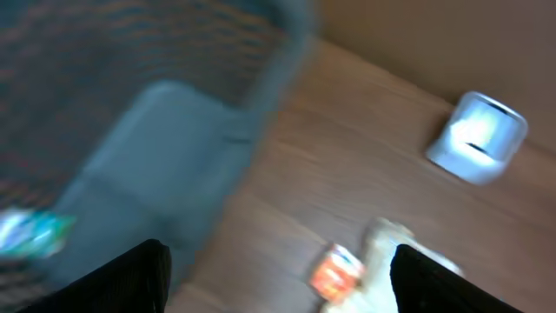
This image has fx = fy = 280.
* **lateral move to align with the teal packet located at x=33, y=230:** left: 320 mm
* **the orange packet located at x=336, y=275 offset from gripper (L/R):** right: 87 mm
* **the teal packet located at x=33, y=230 offset from the fingertips along pointing direction:** 213 mm
